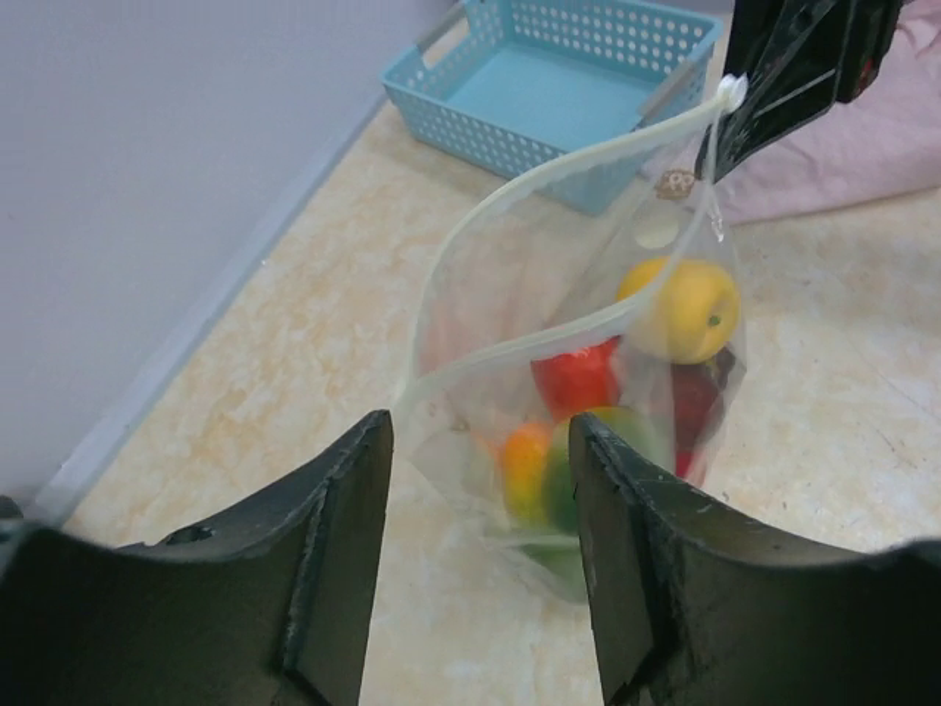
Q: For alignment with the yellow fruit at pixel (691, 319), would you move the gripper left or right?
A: right
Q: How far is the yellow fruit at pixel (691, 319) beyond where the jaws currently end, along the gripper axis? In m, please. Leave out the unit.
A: 0.125
